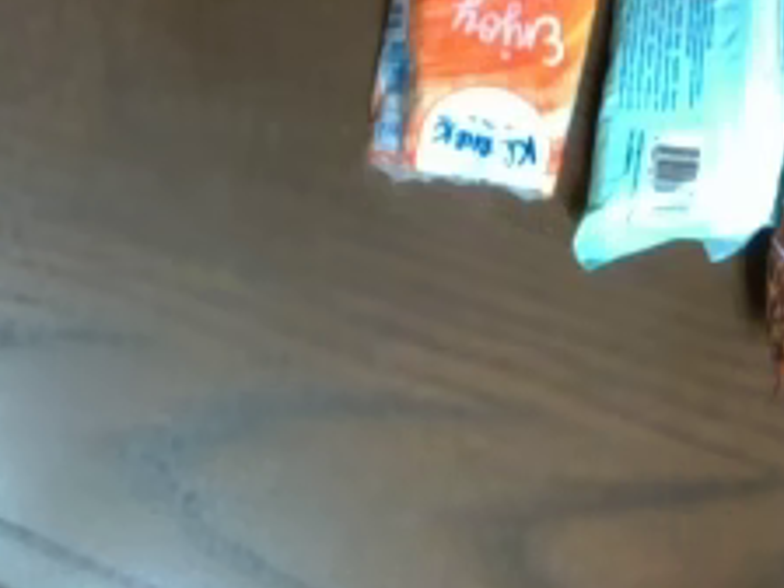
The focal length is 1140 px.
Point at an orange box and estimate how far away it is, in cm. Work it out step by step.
Location: (491, 5)
Opposite edges: (389, 28), (578, 66)
Size in the image = sqrt((578 - 389)^2 + (66 - 28)^2) = 193 px
Actual size: about 5.2 cm
Depth = focal length * actual size / size in the image = 1140 * 5.2 / 193 = 30.7 cm
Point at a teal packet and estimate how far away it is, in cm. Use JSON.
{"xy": [694, 110], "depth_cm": 31.1}
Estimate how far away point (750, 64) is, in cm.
30.6
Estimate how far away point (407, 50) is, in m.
0.306
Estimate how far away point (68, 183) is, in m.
0.315
